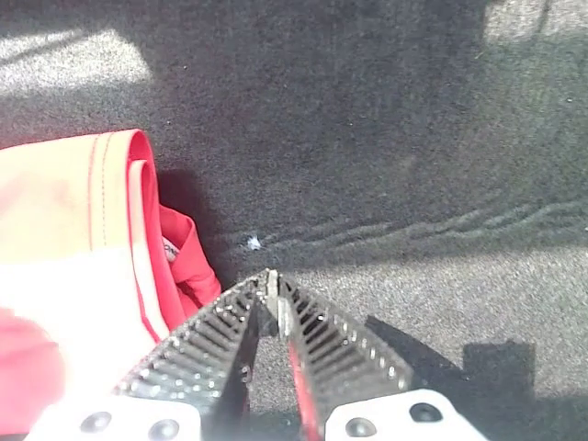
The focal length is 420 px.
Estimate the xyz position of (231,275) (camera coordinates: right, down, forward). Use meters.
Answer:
(-0.032, 0.032, 0.223)

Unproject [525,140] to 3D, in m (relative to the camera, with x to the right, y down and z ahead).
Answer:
(0.116, -0.037, 0.207)

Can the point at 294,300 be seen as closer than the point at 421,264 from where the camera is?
Yes

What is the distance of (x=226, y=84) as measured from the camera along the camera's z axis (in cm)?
21.0

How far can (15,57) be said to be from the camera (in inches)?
8.48

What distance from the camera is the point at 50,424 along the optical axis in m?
0.072

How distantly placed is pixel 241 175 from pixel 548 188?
0.508ft

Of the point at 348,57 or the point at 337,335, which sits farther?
the point at 348,57

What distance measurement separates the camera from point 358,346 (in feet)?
0.313

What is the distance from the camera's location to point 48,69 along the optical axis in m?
0.215

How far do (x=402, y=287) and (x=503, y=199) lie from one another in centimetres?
6.7

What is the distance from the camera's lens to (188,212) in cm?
22.0

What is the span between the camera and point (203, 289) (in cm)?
20.7

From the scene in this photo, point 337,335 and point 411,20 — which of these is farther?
point 411,20

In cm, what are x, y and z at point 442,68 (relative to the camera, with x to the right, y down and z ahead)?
(7.4, -7.2, 20.5)

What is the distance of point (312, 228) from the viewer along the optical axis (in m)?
0.217

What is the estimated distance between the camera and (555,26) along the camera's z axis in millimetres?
199

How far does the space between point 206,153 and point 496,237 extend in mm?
155

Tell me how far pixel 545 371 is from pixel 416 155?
0.134m

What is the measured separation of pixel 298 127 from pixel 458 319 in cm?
13.1

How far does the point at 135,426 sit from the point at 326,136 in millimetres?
164
